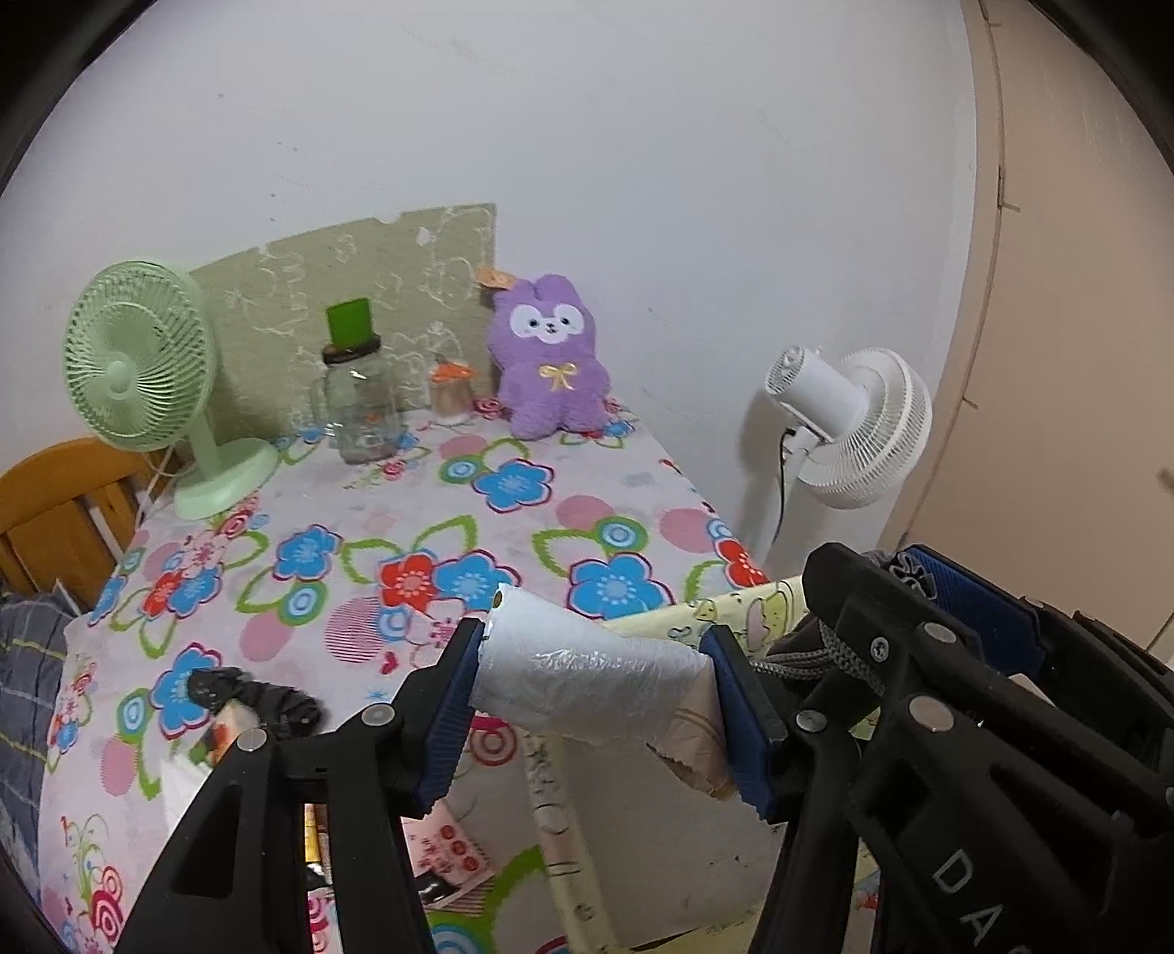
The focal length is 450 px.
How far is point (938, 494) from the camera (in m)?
0.92
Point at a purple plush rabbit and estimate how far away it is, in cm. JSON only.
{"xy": [540, 336], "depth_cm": 50.1}
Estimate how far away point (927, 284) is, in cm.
69.2
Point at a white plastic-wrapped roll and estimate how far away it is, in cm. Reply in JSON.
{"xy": [552, 674], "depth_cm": 9.5}
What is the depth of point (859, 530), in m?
1.16
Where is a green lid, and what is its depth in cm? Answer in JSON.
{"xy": [348, 319], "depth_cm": 39.6}
